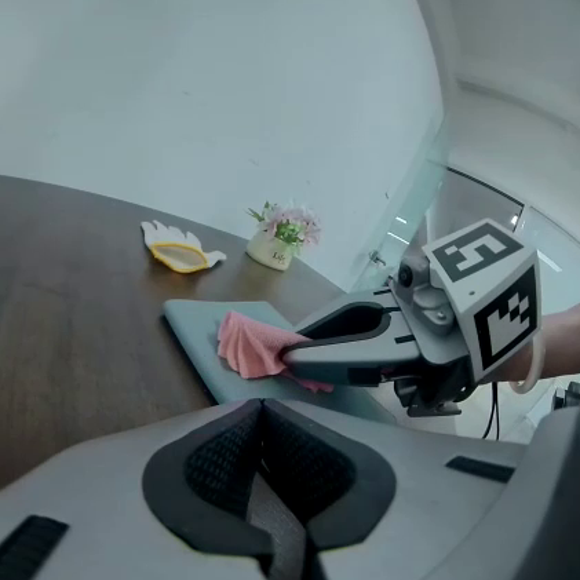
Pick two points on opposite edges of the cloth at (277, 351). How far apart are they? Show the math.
True span ≈ 3.9 cm
Opposite edges: (270, 375), (285, 329)
Apparent span = sqrt((285 - 270)^2 + (375 - 329)^2) = 48 px
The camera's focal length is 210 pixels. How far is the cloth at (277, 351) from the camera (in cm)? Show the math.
Depth = focal length * true span / apparent span = 210 * 3.9 / 48 = 17.1 cm
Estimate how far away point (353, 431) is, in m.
0.071
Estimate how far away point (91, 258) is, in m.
0.202
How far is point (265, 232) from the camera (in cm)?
52.1
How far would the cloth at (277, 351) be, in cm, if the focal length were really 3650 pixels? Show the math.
Depth = focal length * true span / apparent span = 3650 * 3.9 / 48 = 296.6 cm
